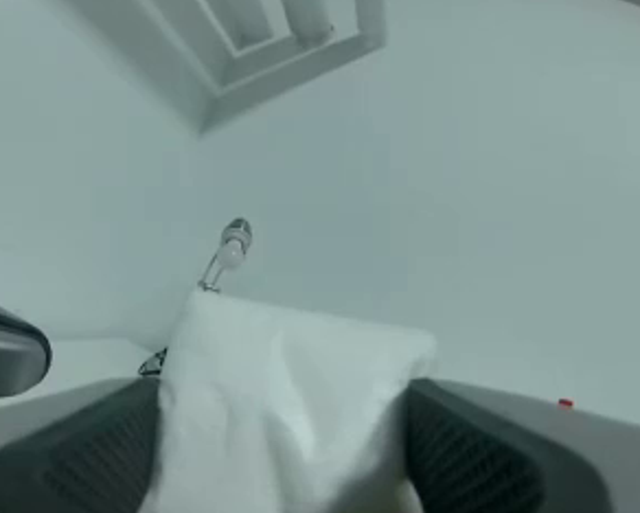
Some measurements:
Input: Need to know the nearer one: pixel 448,288 or the tissue pack near 279,428. Tell me briefly.
Output: Should be the tissue pack near 279,428.
Input: Tell me how far into the scene pixel 301,75 sits, measured from the camera. Measure in cm. Answer in a sentence.
Output: Pixel 301,75 sits about 99.6cm away.
Input: please estimate depth for pixel 130,485
Measure in cm. Answer in a sentence.
Output: It's 7.2cm away.
Input: What's the length of the vector from pixel 485,44 to the tissue pack near 279,428? Measure in cm. Tell me briefly.
Output: Around 120.4cm, point to point.
Input: How far away from the viewer does pixel 316,253 sit? Measure in cm. Tell me briefly.
Output: Close to 87.3cm.
Input: Checking: how far is pixel 229,481 from my camera right now? Measure in cm. Tell me briefly.
Output: Around 8.5cm.
Input: distance from camera to pixel 485,44? Measure in cm. Tell me briefly.
Output: Approximately 89.2cm.
Input: What distance is pixel 189,373 from the camera at? Measure in cm. Answer in a sentence.
Output: I'd estimate 9.4cm.
